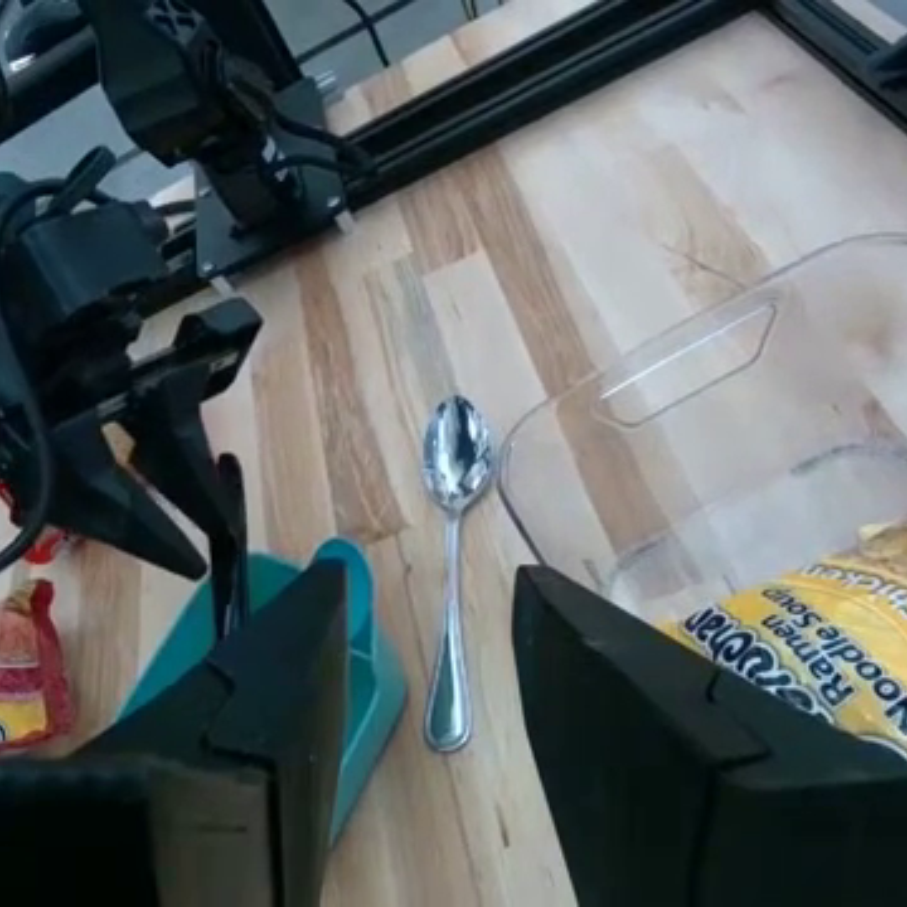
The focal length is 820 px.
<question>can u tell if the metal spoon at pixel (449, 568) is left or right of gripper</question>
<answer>right</answer>
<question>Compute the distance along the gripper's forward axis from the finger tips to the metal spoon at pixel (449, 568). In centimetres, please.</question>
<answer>26.5</answer>
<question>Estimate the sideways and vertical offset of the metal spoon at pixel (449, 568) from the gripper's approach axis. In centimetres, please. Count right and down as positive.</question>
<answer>[3.5, 13.9]</answer>
